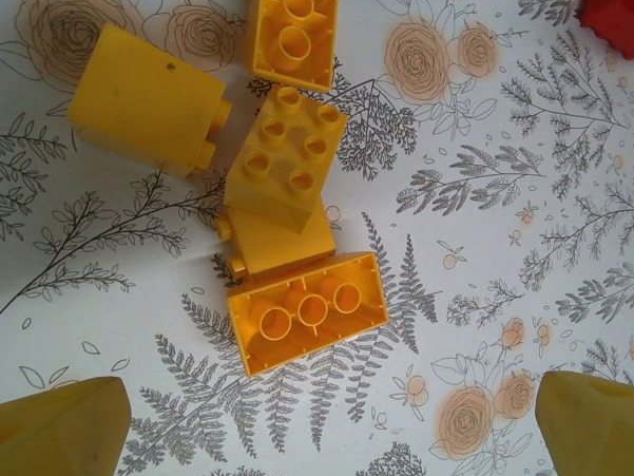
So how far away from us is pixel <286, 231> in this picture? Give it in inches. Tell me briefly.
The camera sees pixel <286, 231> at a depth of 6.4 inches.
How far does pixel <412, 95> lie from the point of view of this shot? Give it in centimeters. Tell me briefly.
The z-distance from the camera to pixel <412, 95> is 20.6 centimeters.
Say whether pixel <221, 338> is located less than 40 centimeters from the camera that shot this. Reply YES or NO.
YES
